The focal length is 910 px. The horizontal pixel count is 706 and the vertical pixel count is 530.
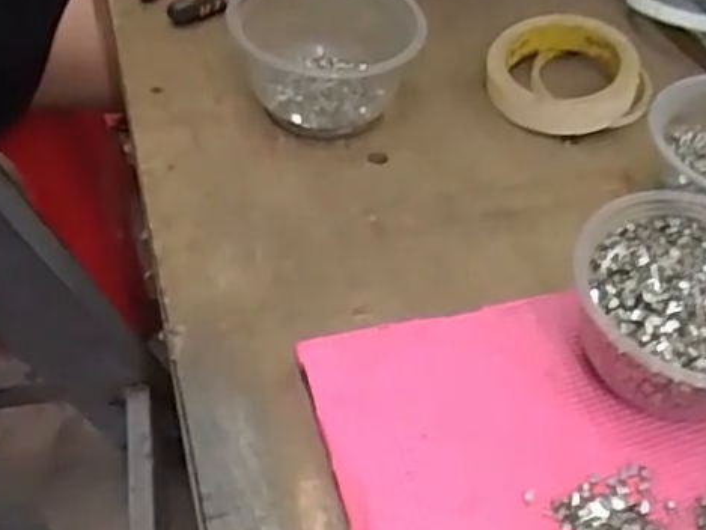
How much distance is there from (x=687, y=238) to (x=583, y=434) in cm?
10.9

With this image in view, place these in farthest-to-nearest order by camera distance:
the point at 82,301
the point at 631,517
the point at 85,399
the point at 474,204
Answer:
the point at 85,399 > the point at 82,301 > the point at 474,204 > the point at 631,517

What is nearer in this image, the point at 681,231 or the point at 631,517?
the point at 631,517

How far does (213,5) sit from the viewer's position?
2.057 ft

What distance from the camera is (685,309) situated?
1.333 ft

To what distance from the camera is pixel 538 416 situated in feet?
1.404

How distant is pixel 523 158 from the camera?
1.854 ft

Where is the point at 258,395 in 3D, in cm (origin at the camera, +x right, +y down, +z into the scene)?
(-4.5, 6.2, 44.4)

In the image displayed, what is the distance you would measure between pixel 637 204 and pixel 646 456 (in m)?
0.124

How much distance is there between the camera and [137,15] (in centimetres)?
62.4

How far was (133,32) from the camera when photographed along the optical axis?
24.01 inches

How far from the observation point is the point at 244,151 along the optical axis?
0.550 m

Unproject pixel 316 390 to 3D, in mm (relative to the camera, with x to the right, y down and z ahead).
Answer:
(-17, 59, 433)

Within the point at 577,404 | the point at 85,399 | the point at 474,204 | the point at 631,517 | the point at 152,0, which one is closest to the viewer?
the point at 631,517

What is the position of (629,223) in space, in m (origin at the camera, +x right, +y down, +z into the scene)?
(0.137, -0.020, 0.439)

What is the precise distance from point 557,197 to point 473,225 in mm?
59

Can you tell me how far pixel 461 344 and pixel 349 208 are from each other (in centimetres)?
11.9

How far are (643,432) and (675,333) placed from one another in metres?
0.055

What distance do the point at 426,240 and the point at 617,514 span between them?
188mm

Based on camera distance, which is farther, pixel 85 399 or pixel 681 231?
pixel 85 399

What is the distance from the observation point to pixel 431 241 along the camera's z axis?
511mm

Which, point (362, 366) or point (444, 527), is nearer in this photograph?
point (444, 527)

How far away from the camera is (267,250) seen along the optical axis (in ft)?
1.639
